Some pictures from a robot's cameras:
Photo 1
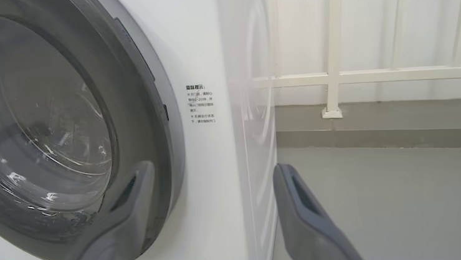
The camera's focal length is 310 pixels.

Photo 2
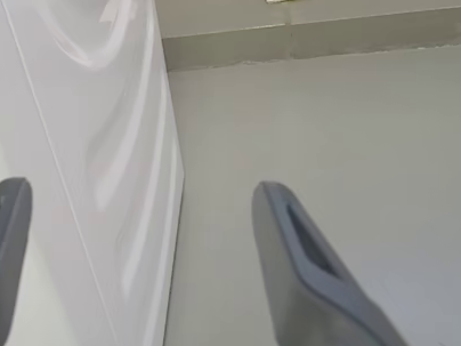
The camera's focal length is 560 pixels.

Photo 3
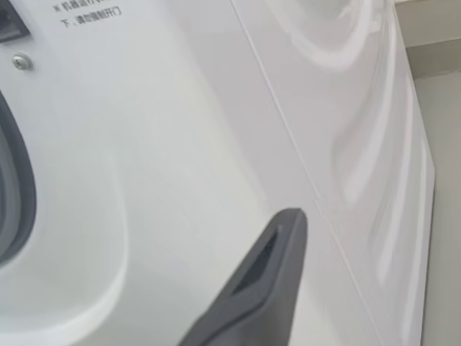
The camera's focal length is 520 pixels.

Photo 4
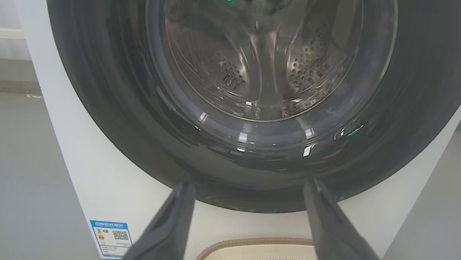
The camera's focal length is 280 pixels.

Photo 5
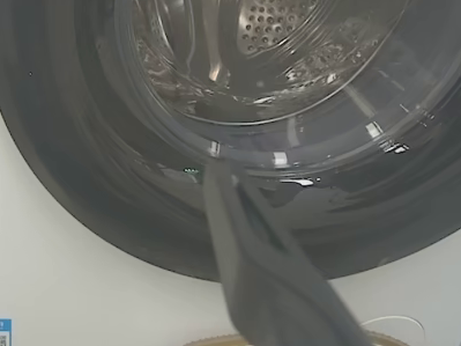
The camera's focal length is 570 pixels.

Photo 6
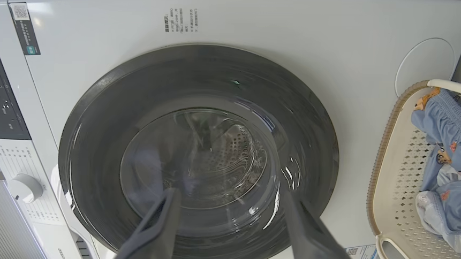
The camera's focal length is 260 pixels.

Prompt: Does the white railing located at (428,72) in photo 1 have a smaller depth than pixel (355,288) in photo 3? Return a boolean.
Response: false

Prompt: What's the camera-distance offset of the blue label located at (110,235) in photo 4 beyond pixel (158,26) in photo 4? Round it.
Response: around 18 cm

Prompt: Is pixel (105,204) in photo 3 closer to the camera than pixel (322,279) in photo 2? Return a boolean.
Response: false

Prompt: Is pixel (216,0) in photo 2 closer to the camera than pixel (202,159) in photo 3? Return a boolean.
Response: false

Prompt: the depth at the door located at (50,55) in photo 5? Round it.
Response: around 38 cm

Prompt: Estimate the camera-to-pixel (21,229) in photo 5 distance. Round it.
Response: around 47 cm

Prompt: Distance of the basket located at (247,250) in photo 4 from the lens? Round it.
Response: around 48 cm

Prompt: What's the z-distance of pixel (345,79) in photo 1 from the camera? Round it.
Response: around 108 cm

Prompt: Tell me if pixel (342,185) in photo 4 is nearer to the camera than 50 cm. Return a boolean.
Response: true

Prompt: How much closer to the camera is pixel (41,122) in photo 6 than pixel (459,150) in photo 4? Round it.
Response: 60 cm

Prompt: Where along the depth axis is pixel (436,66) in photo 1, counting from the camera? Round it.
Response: around 104 cm

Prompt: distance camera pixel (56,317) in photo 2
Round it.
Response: around 31 cm

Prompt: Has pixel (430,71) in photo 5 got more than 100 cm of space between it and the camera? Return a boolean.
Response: false

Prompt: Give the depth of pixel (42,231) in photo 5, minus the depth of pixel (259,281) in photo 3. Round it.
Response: 39 cm

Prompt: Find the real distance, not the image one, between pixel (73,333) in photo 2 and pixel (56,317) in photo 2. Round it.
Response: around 2 cm

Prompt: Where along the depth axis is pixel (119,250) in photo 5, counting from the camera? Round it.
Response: around 52 cm

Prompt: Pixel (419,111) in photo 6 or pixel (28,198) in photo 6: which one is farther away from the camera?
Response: pixel (28,198) in photo 6

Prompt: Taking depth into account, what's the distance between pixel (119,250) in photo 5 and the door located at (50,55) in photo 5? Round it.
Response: around 20 cm

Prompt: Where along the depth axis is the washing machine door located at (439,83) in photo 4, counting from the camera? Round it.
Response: around 30 cm

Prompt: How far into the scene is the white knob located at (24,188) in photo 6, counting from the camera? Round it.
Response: around 43 cm

